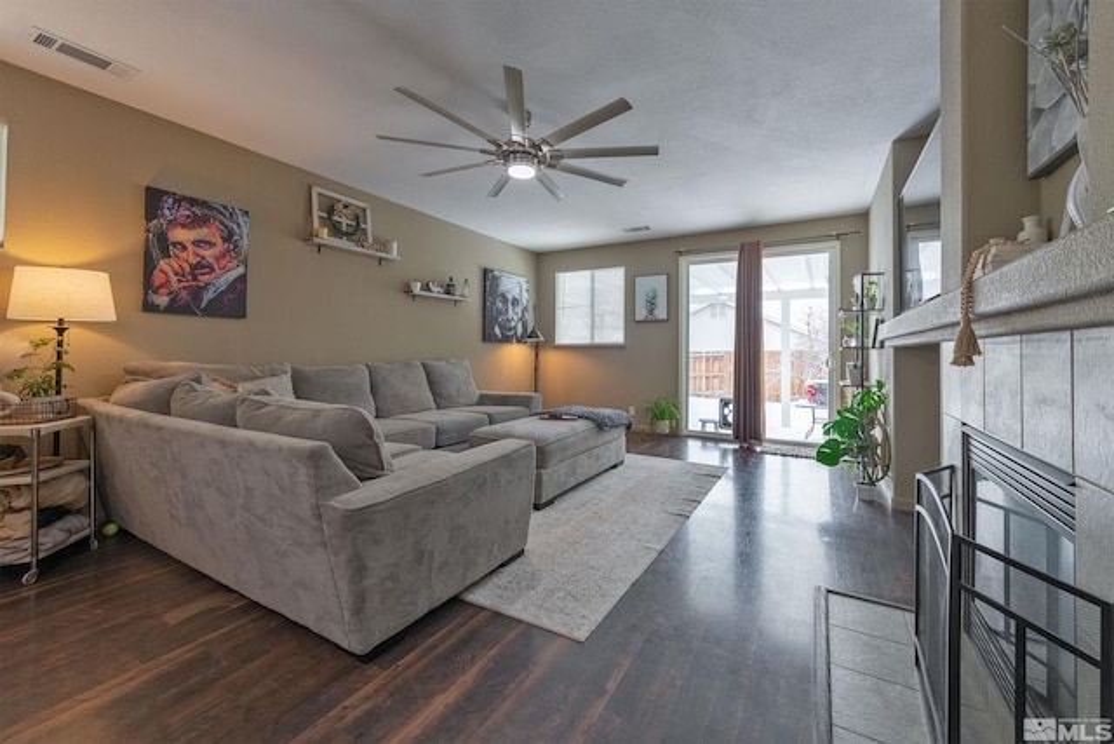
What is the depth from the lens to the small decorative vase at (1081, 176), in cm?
101.7
